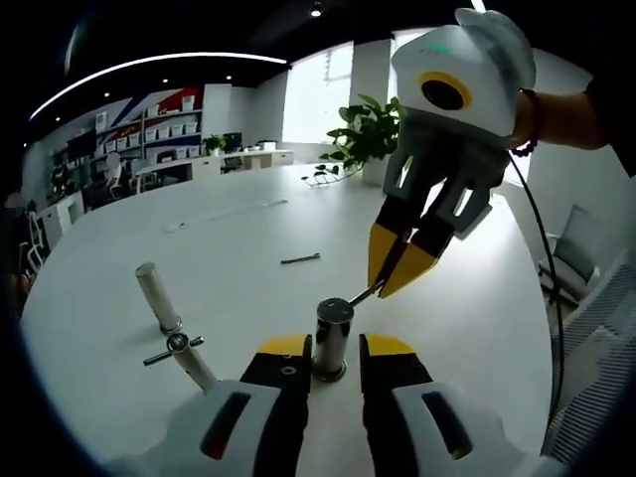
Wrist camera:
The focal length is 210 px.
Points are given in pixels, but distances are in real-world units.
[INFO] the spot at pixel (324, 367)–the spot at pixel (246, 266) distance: 168 millimeters.
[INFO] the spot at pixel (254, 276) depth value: 231 millimeters.
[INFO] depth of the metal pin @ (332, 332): 103 millimeters.
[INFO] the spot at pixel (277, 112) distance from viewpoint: 3837 millimeters.
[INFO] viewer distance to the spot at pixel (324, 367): 123 millimeters.
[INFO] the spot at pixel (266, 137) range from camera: 4290 millimeters.
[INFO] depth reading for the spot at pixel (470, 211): 106 millimeters.
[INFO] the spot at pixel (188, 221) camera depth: 364 millimeters.
